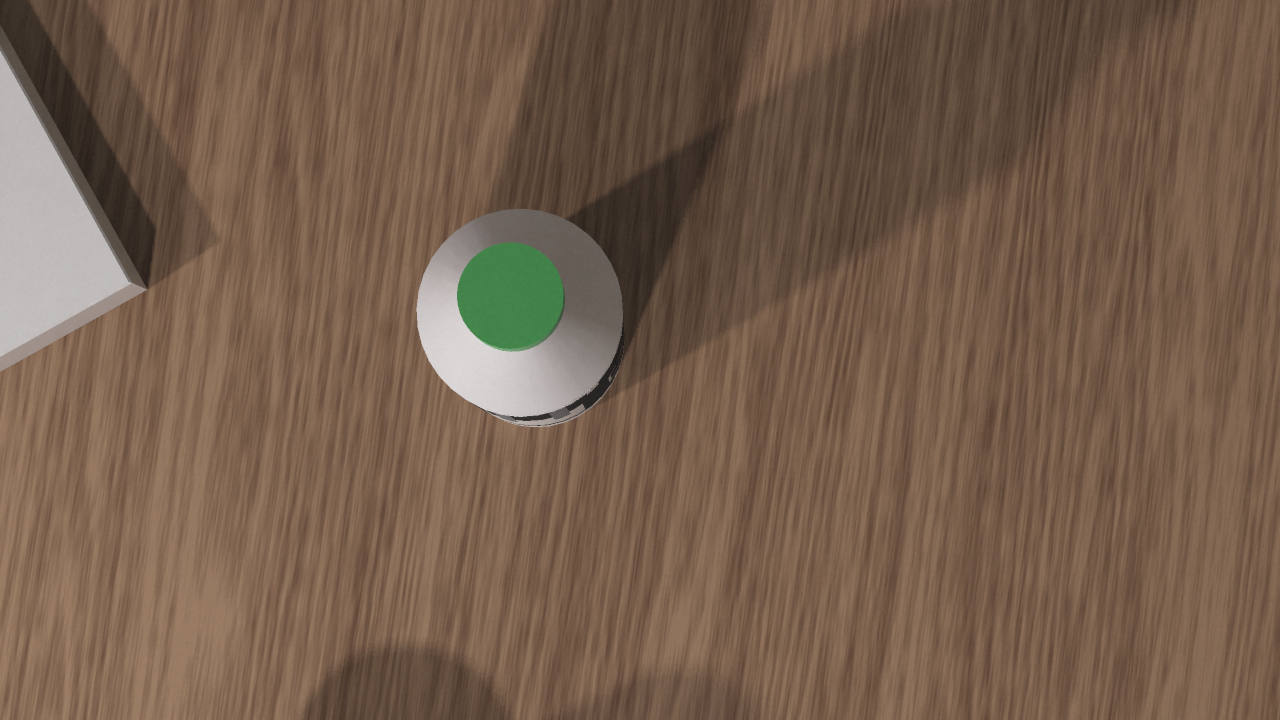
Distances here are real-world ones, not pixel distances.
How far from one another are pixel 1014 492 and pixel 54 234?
350 millimetres

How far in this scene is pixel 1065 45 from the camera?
849 millimetres

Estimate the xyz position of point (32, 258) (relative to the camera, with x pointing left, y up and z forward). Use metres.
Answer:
(0.211, 0.035, 0.816)

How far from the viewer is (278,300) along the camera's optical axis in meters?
0.843

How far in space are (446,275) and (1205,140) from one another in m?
0.305

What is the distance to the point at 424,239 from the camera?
84.4 cm

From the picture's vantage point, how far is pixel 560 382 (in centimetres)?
70.3

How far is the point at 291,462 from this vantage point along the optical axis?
0.840 m

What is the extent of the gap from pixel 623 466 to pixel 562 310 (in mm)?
183

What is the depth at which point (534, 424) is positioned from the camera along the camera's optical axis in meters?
0.809

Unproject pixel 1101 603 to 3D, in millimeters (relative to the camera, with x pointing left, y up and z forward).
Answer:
(-164, -87, 838)

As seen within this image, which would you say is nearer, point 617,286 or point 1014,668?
point 617,286

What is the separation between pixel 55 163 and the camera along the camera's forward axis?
2.684 ft

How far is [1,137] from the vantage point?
32.23 inches

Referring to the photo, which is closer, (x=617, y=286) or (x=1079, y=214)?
(x=617, y=286)

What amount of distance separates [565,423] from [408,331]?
6.5 cm
